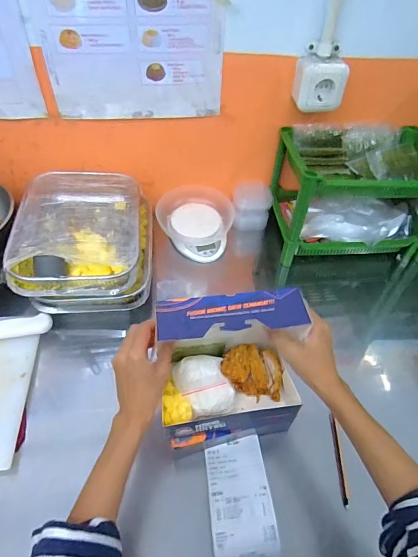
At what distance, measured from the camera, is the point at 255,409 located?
52.2 cm

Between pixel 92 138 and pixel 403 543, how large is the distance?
2.642 feet

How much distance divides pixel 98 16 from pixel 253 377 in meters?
0.584

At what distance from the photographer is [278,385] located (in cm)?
52.2

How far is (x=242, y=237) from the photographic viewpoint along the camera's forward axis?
88.6 centimetres

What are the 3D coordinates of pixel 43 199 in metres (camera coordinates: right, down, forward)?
(-0.311, -0.148, 0.707)

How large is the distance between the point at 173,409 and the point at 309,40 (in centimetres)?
62.6

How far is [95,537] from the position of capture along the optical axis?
336 millimetres

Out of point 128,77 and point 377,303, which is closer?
point 128,77

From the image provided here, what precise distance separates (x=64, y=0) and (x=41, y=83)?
0.135m

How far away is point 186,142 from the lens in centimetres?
80.8

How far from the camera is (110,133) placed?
779 millimetres

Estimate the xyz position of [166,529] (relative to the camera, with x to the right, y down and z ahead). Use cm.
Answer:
(-6.0, 35.7, 53.5)

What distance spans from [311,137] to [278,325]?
1.521 ft

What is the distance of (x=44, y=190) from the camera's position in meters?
0.710

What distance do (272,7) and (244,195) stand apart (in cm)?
33.6

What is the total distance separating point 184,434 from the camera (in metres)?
0.482

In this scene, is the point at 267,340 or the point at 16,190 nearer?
the point at 267,340

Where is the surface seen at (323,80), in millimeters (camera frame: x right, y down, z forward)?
(196, -340, 647)

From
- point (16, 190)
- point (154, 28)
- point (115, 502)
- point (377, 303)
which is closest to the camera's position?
point (115, 502)

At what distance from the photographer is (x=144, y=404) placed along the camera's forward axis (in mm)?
424

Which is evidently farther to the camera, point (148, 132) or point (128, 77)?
point (148, 132)

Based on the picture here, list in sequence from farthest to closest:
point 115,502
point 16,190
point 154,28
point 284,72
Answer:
point 16,190 > point 284,72 > point 154,28 > point 115,502
